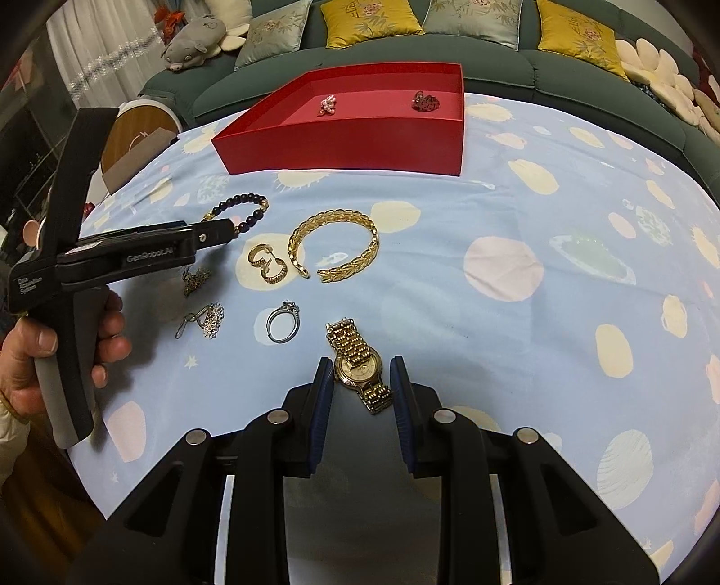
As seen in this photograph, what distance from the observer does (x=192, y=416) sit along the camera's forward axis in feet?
0.420

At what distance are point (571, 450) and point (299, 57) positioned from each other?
1285 millimetres

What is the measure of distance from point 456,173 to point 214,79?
150.3cm

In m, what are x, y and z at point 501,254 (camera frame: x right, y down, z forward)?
(0.085, -0.023, 0.150)

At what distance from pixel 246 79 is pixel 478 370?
126.8 centimetres

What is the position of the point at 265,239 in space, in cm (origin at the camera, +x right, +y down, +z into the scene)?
(-7.0, -3.9, 19.4)

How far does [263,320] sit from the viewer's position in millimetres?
156

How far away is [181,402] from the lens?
0.440 feet

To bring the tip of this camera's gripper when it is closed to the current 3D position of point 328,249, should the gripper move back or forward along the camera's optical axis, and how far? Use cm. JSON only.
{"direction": "forward", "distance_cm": 4.7}

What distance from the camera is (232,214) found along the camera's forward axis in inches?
8.71

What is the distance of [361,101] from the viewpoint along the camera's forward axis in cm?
32.3

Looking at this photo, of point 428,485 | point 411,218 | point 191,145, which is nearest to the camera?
point 428,485

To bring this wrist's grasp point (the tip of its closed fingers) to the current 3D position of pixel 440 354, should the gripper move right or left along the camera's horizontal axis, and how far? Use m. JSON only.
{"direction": "right", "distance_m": 0.038}

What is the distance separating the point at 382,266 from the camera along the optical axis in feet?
0.528

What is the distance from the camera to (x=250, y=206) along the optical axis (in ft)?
0.729

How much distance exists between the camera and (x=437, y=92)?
0.313 m

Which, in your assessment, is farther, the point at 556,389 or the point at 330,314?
the point at 330,314

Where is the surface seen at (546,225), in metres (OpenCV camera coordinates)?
(0.128, -0.046, 0.156)

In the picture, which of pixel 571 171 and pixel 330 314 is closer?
pixel 330 314

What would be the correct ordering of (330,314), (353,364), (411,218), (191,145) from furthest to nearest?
(191,145)
(411,218)
(330,314)
(353,364)

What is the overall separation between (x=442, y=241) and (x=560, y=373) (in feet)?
0.340

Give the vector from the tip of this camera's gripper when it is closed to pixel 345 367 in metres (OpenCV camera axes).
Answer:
(-0.008, -0.001, -0.003)

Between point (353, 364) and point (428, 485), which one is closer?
point (428, 485)

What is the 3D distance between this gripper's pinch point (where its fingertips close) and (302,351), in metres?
0.034

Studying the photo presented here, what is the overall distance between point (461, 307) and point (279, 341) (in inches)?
3.94

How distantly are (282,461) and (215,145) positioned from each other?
28.8cm

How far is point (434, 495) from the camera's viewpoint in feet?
0.302
